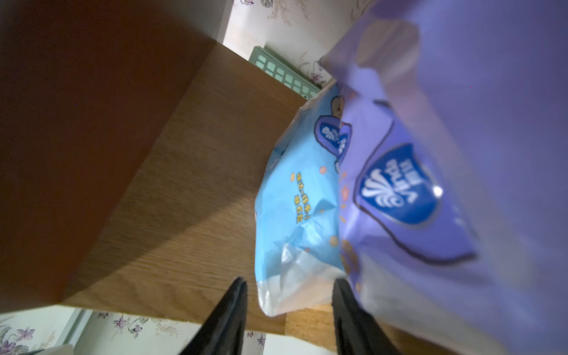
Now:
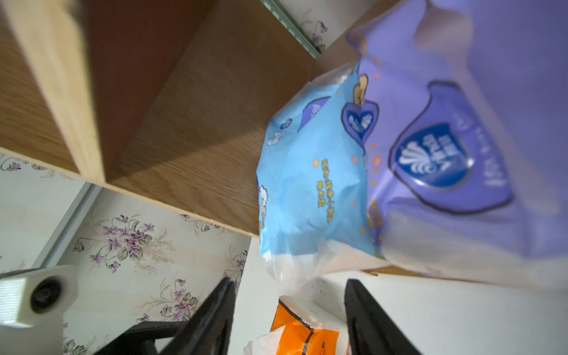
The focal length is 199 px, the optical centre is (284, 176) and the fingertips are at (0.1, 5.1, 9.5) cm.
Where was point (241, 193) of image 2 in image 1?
[226, 278]
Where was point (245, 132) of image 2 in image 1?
[231, 202]
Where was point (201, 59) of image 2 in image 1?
[179, 134]
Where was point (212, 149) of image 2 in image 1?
[191, 231]
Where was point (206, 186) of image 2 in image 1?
[182, 280]
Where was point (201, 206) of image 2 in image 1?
[174, 306]
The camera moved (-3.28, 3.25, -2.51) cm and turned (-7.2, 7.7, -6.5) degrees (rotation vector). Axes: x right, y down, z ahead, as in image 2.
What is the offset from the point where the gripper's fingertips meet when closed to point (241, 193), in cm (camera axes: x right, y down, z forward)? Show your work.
Same point in image 1: (226, 278)
Lens distortion: small
Corrected for the turn = (226, 278) rotated by (7.2, -7.7, 6.5) degrees = (190, 244)
Shift in x = 190 − 241 = -51 px
Pixels from centre = 190 − 284 = -94 px
Depth = (focal length × move right − pixels from centre × move ahead) / shift = (199 × (-3.28) − (-94) × (-2.51)) / (-51) = (-652.72 − 235.94) / (-51) = -888.66 / (-51) = 17.4 cm
Right of the camera ≈ -3.8 cm
Down from the camera ≈ 1.3 cm
Offset = (right, down, depth) − fingertips = (-3.8, 1.3, 17.4) − (0.1, 5.1, 9.5) = (-3.9, -3.8, 7.9) cm
Would closing now pinch that exact spot? no
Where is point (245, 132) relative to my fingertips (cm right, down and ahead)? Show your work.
Same point in image 1: (231, 202)
Lens distortion: small
Corrected for the turn = (231, 202) rotated by (7.2, -7.7, 6.5) degrees = (200, 170)
Shift in x = 200 − 245 = -45 px
Pixels from centre = 200 − 284 = -84 px
Depth = (focal length × move right − pixels from centre × move ahead) / shift = (199 × (-3.28) − (-84) × (-2.51)) / (-45) = (-652.72 − 210.84) / (-45) = -863.56 / (-45) = 19.2 cm
Right of the camera ≈ -3.8 cm
Down from the camera ≈ -4.0 cm
Offset = (right, down, depth) − fingertips = (-3.8, -4.0, 19.2) − (0.1, 5.1, 9.5) = (-3.9, -9.1, 9.7) cm
Would closing now pinch that exact spot? no
